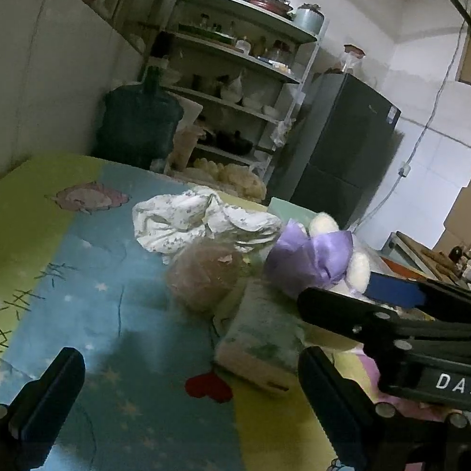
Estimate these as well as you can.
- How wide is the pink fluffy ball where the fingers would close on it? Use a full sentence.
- A grasp on the pink fluffy ball requires a jaw opening of about 0.052 metres.
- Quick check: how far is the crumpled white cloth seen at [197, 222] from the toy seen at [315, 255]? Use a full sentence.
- A straight line from the crumpled white cloth to the toy would be 0.078 metres long.
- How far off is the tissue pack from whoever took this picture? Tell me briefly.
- The camera depth at the tissue pack is 0.160 metres.
